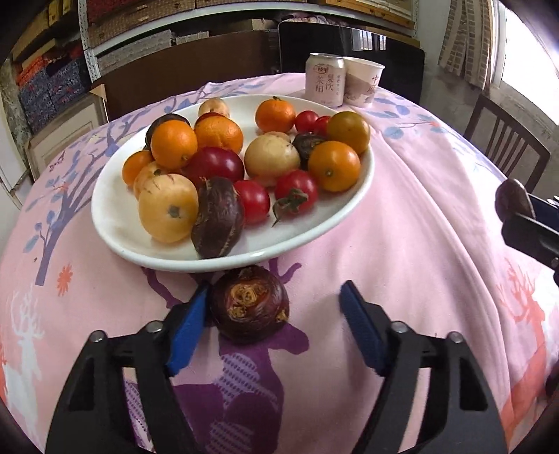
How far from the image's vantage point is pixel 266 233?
13.7 cm

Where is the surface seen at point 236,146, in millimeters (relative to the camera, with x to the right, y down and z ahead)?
(-34, -70, 171)

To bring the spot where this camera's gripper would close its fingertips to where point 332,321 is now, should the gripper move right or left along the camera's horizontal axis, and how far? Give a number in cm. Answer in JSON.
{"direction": "right", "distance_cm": 3.2}

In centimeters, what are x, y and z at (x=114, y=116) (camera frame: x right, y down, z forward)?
(-78.3, -55.1, 70.6)

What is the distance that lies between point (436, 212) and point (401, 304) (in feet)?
0.341

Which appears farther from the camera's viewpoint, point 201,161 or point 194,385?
point 201,161

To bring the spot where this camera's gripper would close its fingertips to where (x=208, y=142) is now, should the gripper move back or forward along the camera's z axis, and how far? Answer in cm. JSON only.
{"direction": "forward", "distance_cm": 2.3}

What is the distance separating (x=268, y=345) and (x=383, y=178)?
0.175 meters

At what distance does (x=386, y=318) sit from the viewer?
7.8 centimetres

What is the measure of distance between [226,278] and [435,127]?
366 mm

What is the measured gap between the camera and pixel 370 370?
0.090m

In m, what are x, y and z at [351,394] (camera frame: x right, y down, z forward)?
(0.040, 0.086, 0.083)

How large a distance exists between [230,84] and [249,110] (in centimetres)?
22.3

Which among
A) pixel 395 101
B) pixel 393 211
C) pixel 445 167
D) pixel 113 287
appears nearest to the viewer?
pixel 113 287

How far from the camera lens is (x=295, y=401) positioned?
0.083 m

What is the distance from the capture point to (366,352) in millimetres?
74

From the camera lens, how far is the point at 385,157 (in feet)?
0.679

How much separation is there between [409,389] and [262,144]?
0.154 m

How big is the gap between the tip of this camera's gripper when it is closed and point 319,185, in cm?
7.2

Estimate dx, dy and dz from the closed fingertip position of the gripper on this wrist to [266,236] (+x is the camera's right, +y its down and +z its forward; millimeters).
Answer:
(-6, -31, 5)

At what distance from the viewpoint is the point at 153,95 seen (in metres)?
0.736

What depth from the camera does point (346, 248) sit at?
14.0 cm

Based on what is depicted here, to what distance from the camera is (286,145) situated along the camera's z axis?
143mm

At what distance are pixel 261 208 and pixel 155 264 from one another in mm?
69

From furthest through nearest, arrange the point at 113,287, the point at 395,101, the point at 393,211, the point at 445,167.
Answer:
the point at 395,101
the point at 445,167
the point at 393,211
the point at 113,287

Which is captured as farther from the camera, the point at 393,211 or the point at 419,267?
the point at 393,211

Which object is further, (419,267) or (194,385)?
(419,267)
